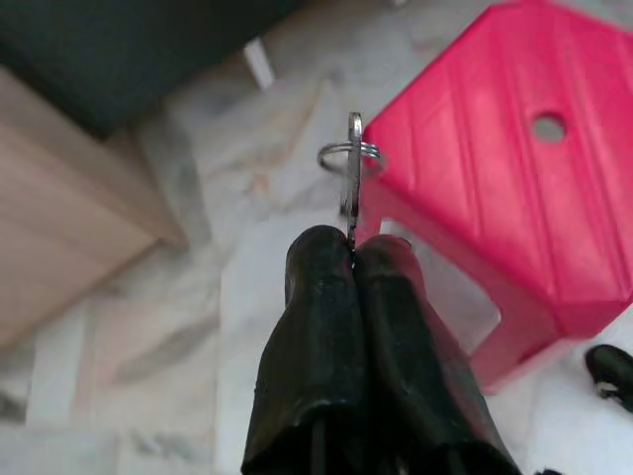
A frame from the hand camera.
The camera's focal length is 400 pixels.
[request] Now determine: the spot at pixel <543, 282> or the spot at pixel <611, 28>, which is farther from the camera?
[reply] The spot at pixel <611, 28>
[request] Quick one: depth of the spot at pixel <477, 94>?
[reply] 36.1 centimetres
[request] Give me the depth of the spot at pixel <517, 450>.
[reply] 60.9 centimetres
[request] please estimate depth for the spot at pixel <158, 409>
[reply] 75.2 centimetres
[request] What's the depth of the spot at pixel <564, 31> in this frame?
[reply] 36.8 centimetres
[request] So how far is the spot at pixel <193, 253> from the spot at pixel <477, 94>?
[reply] 66.0 centimetres
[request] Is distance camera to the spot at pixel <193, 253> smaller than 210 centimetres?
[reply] Yes
